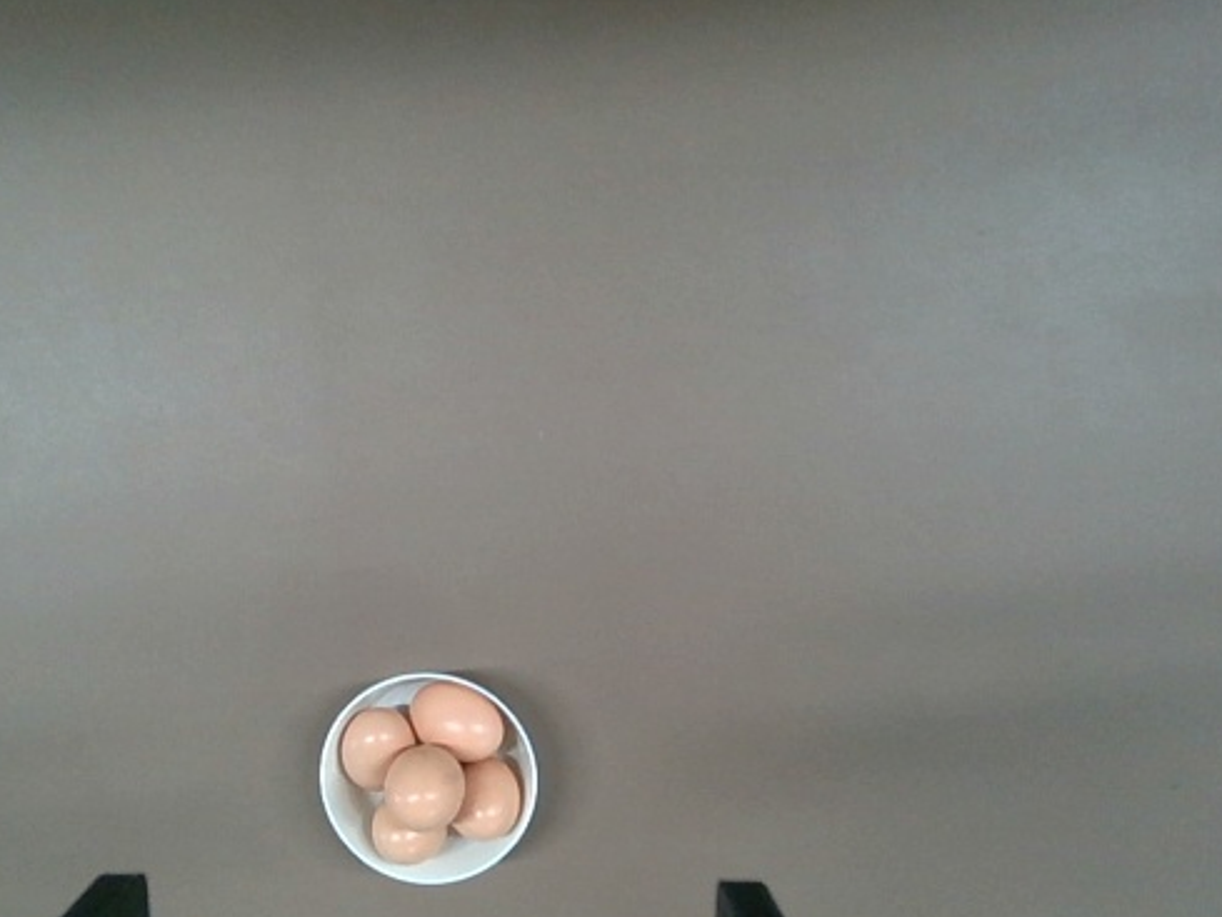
Q: If a gripper can open just wide enough to grasp the egg at (456, 718), can it open wide enough to grasp the bowl at (351, 805)?
A: No
Q: If the hand sits mid-frame, which side of it, left or right, has more room to spare because of the bowl at (351, 805)?
A: Right
Q: Which side edge of the frame is the bowl at (351, 805) farthest from: right or left?
A: Right
Q: Could a hand that only just wraps around the egg at (456, 718) manage to wrap around the bowl at (351, 805)?
A: No
